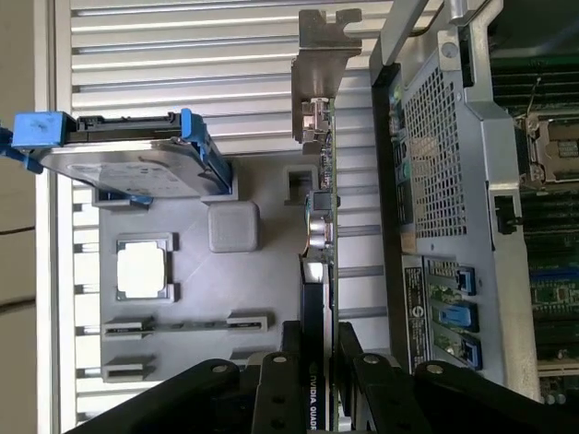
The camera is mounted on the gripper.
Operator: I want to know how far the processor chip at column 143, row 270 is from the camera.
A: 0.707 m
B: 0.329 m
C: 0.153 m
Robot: B
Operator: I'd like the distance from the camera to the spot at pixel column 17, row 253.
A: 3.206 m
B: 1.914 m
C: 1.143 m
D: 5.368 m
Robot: C
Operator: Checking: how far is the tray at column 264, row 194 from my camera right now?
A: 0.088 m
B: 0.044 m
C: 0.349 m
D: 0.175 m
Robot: C
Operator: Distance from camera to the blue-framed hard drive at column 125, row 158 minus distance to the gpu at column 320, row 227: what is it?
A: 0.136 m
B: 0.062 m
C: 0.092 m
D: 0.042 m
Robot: B
